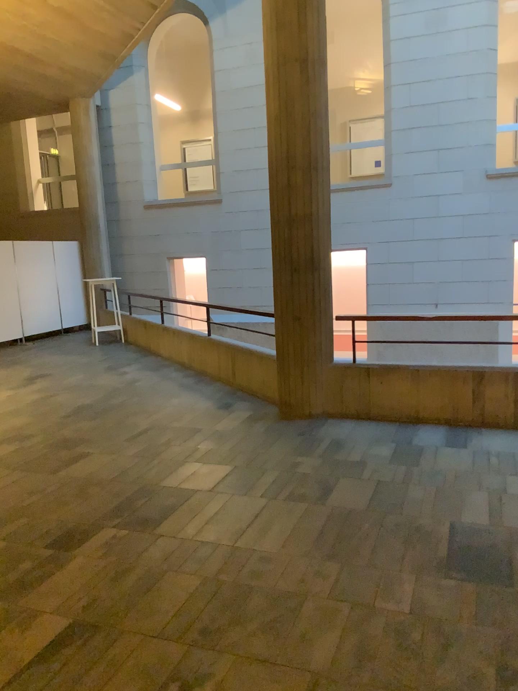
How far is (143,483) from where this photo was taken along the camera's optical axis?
12.6 feet

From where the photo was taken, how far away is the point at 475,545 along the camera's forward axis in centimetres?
288

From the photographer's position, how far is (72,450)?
178 inches

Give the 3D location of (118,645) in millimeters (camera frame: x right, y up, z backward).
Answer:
(-552, -1219, -2273)

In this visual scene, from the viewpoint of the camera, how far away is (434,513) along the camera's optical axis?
10.6 ft

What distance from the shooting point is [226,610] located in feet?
8.05

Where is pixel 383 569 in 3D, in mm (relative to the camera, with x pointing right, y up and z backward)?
(592, -1094, -2705)

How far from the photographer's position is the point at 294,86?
4.86 meters

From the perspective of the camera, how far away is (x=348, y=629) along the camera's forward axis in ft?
7.56

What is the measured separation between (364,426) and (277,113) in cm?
281

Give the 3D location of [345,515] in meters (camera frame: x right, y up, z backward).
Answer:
(0.50, -1.01, -3.26)

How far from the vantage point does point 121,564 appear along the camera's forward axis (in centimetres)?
286

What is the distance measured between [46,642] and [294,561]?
3.79 feet

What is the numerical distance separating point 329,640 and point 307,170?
3701 mm

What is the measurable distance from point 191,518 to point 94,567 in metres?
0.64

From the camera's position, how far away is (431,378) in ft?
16.4

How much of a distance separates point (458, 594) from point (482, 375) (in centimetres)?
268

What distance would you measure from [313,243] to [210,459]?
204 centimetres
